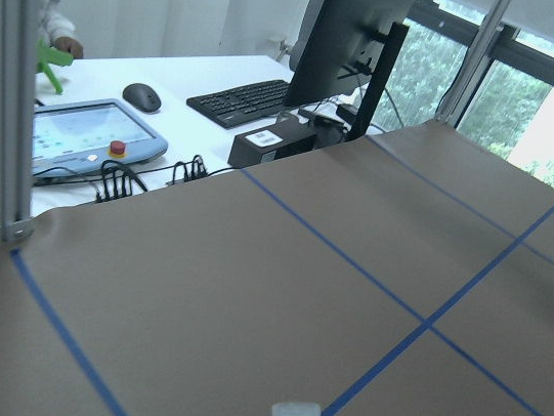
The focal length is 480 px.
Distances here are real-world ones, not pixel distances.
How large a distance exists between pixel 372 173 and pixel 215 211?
0.416 metres

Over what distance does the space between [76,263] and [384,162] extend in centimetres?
74.8

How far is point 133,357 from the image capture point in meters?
0.491

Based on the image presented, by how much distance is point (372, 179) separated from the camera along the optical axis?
3.393 feet

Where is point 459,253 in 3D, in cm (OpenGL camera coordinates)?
(35.1, -8.8, -92.2)

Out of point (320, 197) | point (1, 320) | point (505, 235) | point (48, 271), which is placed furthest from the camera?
point (505, 235)

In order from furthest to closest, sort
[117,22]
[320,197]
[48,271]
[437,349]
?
1. [117,22]
2. [320,197]
3. [437,349]
4. [48,271]

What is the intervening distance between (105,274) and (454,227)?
707 mm

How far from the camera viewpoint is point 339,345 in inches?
23.86

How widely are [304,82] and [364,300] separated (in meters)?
0.515

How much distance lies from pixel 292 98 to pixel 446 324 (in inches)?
21.81

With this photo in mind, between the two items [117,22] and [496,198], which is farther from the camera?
[117,22]

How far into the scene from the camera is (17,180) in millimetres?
526

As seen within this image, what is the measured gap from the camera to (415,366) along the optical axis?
619 mm

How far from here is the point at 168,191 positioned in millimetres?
794

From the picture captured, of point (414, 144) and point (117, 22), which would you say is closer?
point (414, 144)

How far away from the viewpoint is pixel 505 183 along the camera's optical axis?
1.245 metres

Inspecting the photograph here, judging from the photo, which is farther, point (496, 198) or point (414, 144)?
point (414, 144)

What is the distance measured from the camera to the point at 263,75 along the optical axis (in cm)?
175.1

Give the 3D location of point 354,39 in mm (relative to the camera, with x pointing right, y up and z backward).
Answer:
(173, 376, -1078)

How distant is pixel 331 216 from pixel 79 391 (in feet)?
1.847

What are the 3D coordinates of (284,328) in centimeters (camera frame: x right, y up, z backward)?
(0.9, -15.4, -60.2)

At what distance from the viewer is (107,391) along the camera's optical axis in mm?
446
